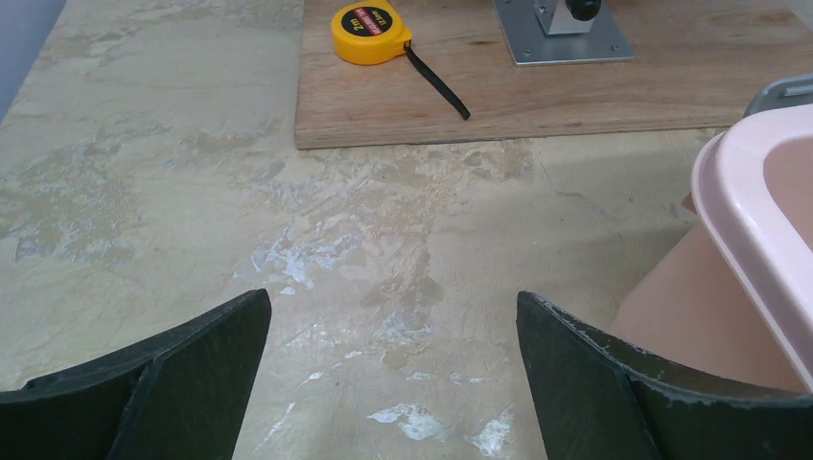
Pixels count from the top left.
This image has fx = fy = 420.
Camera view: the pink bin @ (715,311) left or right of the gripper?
right
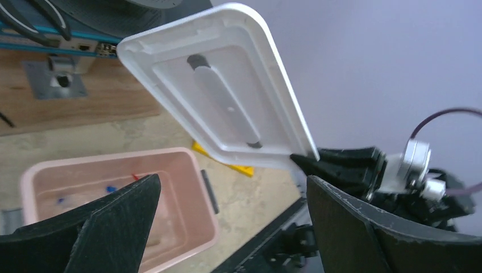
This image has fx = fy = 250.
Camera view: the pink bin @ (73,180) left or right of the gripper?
left
